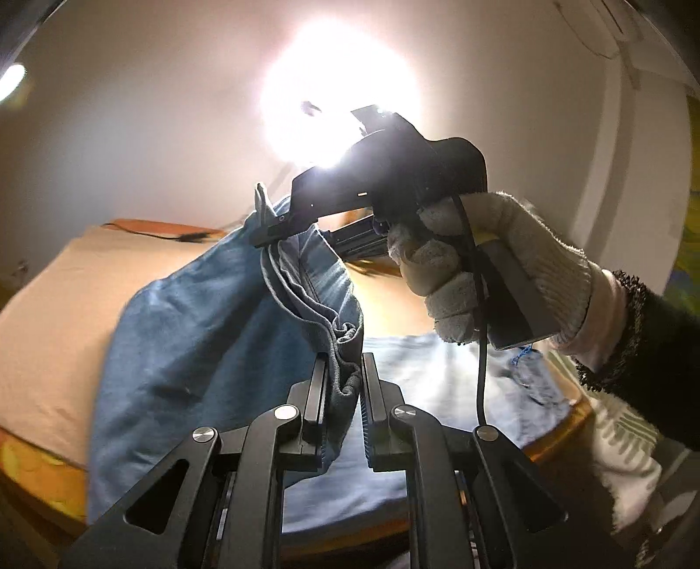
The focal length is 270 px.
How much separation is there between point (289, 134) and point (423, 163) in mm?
497

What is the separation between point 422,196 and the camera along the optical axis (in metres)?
0.140

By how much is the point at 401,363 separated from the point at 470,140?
690 millimetres

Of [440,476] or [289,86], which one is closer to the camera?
[440,476]

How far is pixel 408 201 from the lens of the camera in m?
0.146

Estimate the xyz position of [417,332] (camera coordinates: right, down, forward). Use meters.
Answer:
(0.128, 0.080, 0.464)

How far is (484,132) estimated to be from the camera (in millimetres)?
648

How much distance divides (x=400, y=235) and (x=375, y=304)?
366 millimetres

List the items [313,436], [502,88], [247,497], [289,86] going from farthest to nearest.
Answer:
1. [502,88]
2. [289,86]
3. [313,436]
4. [247,497]

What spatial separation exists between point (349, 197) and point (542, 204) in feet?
3.620

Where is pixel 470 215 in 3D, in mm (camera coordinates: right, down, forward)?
(66, -38, 127)

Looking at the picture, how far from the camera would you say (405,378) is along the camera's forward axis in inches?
12.50

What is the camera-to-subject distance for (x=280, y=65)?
42.4 cm

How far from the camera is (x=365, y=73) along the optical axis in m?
0.474

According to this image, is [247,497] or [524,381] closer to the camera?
[247,497]

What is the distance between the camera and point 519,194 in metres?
0.795

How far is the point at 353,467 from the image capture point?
18.7cm

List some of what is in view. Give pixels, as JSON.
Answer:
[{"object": "dark fuzzy sleeve", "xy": [648, 350]}]
